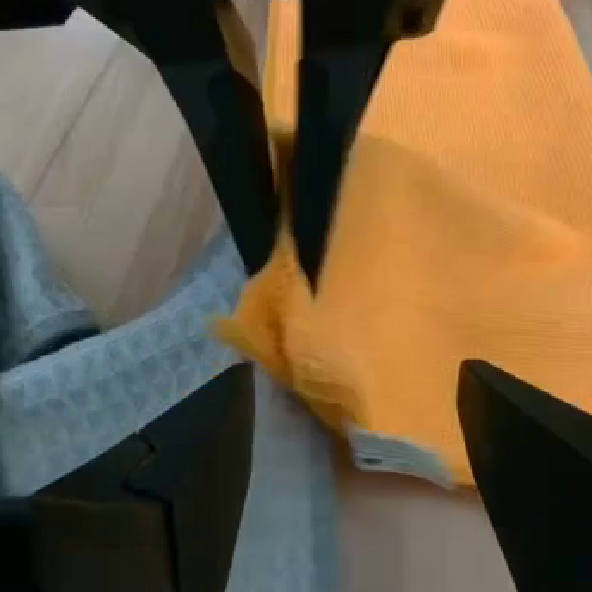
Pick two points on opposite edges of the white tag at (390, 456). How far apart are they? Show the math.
True size ≈ 2.9 cm
Edges: (350, 445), (451, 473)
Size in the image = √((451 − 350)² + (473 − 445)²) = 105 px
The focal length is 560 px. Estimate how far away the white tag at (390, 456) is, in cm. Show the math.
Depth = focal length × true size ÷ size in the image = 560 × 2.9 ÷ 105 = 15.5 cm
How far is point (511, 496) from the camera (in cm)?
8.4
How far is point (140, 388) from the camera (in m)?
0.163
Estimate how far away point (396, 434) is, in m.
0.155
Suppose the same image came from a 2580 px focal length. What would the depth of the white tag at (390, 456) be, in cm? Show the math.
Depth = focal length × true size ÷ size in the image = 2580 × 2.9 ÷ 105 = 71.3 cm
